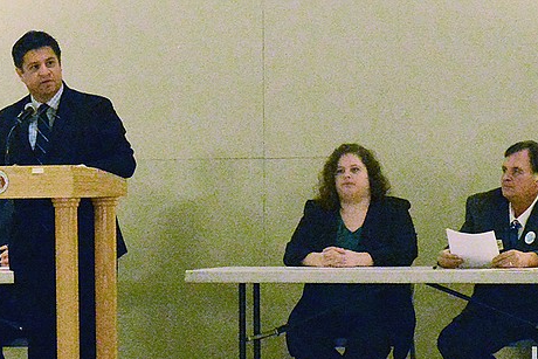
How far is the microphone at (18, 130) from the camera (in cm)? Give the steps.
Edge pixels: (25, 103), (19, 164)
True span across the line of sight ≈ 23.2 cm
Span in pixels = √((25 - 19)² + (164 - 103)²) = 61 px
Focal length ≈ 2660 px
Distance = focal length × true span / span in pixels = 2660 × 23.2 / 61 = 1011.7 cm
